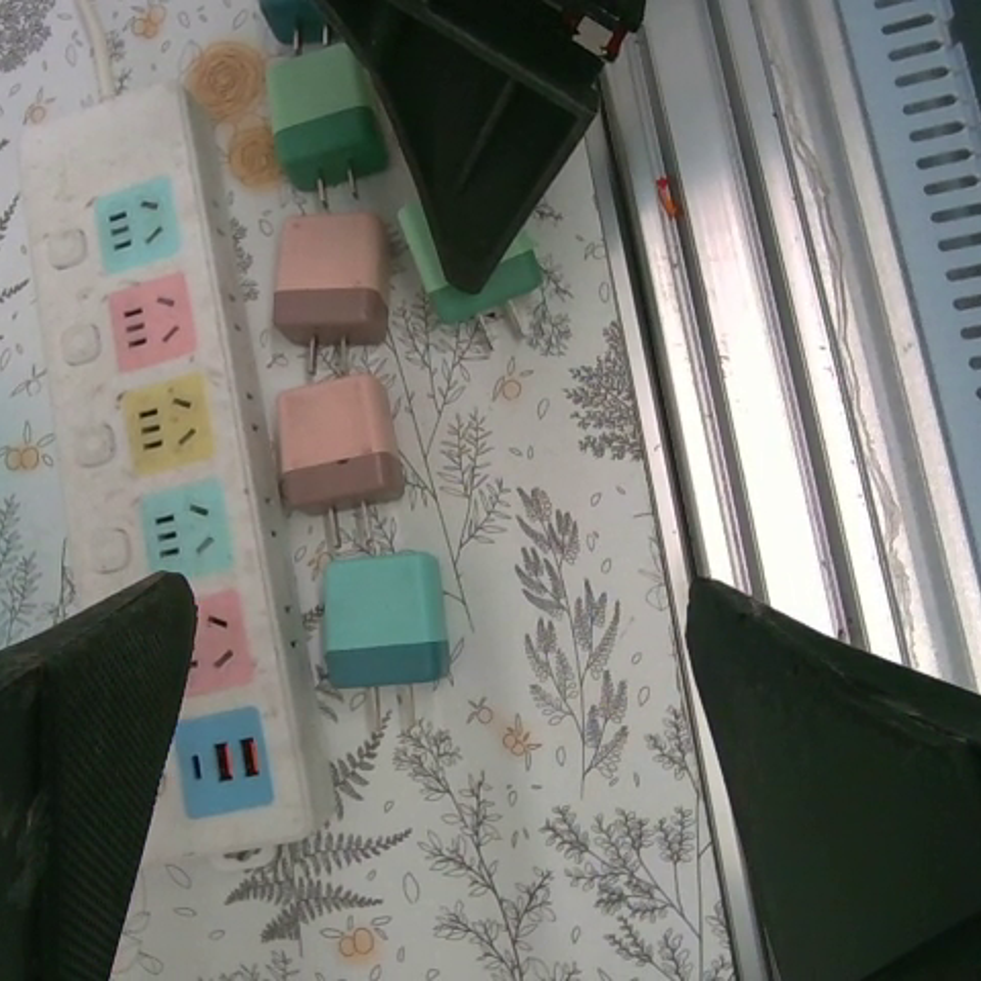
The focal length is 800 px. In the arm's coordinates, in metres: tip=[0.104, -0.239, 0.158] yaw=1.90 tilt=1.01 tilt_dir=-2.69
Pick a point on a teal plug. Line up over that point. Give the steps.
Teal plug: at (381, 620)
Spot straight below the gripper: (523, 594)
Error right in the picture ≈ -0.047 m
Error up in the picture ≈ -0.008 m
Picture right, in the arm's axes = (cos(yaw), sin(yaw)) = (cos(1.90), sin(1.90)) = (-0.323, 0.946)
Picture up, in the arm's axes = (-sin(yaw), cos(yaw)) = (-0.946, -0.323)
Move = error right × picture right + error up × picture up = -0.047 × (-0.323, 0.946) + (-0.008) × (-0.946, -0.323) = (0.023, -0.042) m
New position = tip + move = (0.104, -0.239) + (0.023, -0.042) = (0.127, -0.281) m
Length of the move = √(0.023² + (-0.042)²) = 0.048 m
Already lined up (within 0.02 m)? 0.048 ≥ 0.02, so no
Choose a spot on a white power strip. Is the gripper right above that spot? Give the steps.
White power strip: at (162, 452)
Spot straight below the gripper: (523, 594)
Error right in the picture ≈ -0.132 m
Error up in the picture ≈ 0.053 m
Picture right, in the arm's axes = (cos(yaw), sin(yaw)) = (cos(1.90), sin(1.90)) = (-0.323, 0.946)
Picture up, in the arm's axes = (-sin(yaw), cos(yaw)) = (-0.946, -0.323)
Move = error right × picture right + error up × picture up = -0.132 × (-0.323, 0.946) + 0.053 × (-0.946, -0.323) = (-0.008, -0.142) m
New position = tip + move = (0.104, -0.239) + (-0.008, -0.142) = (0.096, -0.381) m
Length of the move = √((-0.008)² + (-0.142)²) = 0.142 m
Lined up (within 0.02 m)? 0.142 ≥ 0.02, so no
